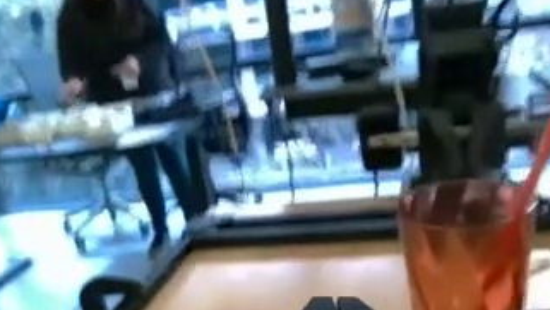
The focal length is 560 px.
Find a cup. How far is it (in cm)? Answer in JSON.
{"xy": [466, 235], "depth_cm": 35.5}
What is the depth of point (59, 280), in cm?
304.8
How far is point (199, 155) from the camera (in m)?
2.706
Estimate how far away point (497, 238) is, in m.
0.354
